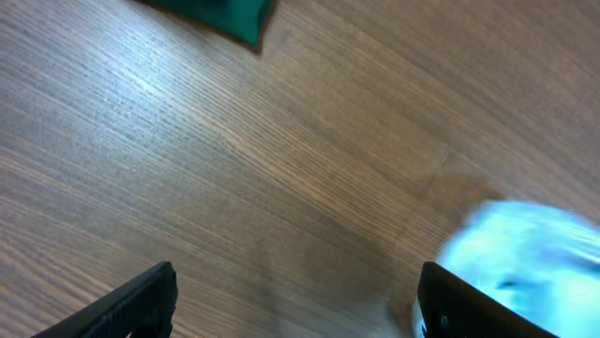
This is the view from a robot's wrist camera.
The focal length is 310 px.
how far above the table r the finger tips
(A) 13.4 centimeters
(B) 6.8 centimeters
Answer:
(A) 13.4 centimeters
